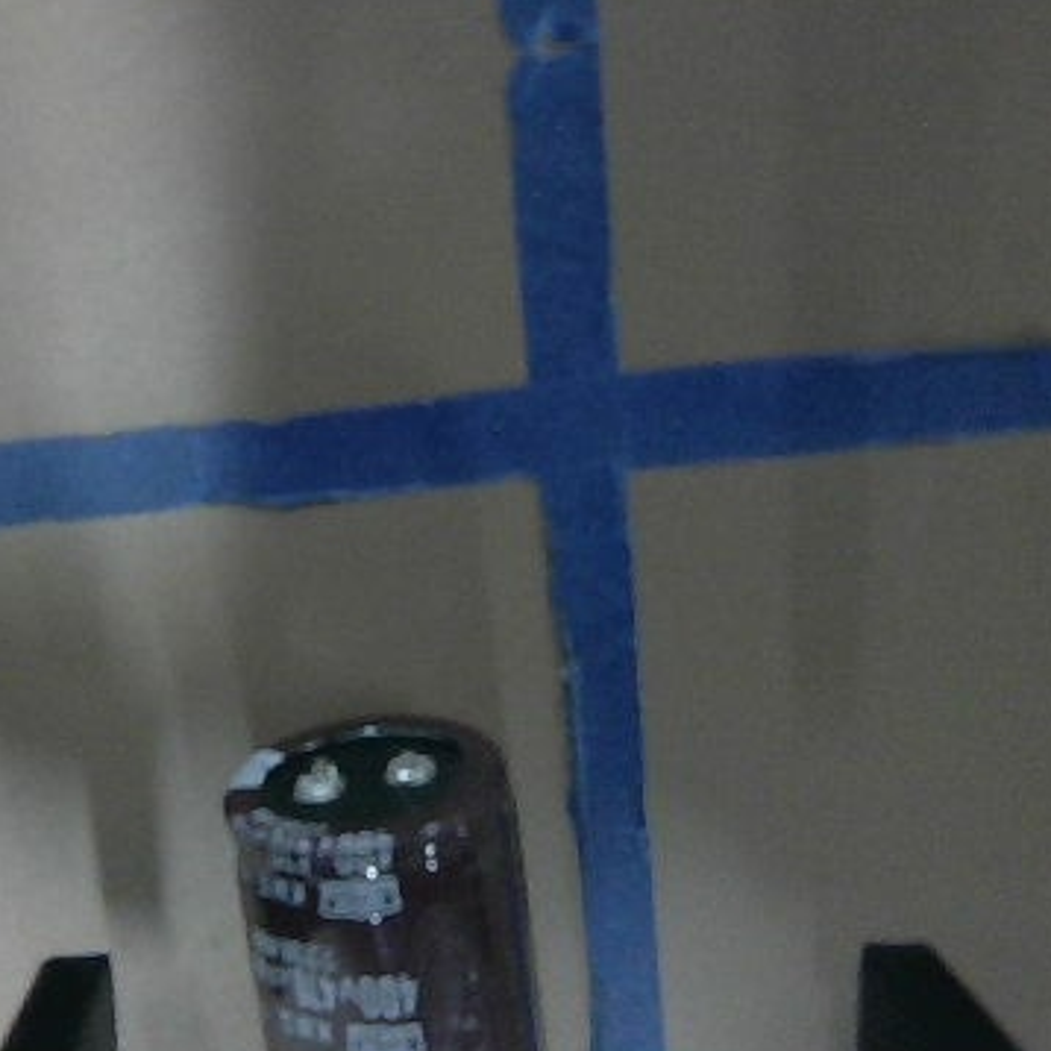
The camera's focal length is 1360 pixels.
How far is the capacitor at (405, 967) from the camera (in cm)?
14.8
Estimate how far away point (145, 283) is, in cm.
14.8
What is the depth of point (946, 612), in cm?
15.3
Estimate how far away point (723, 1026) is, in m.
0.168
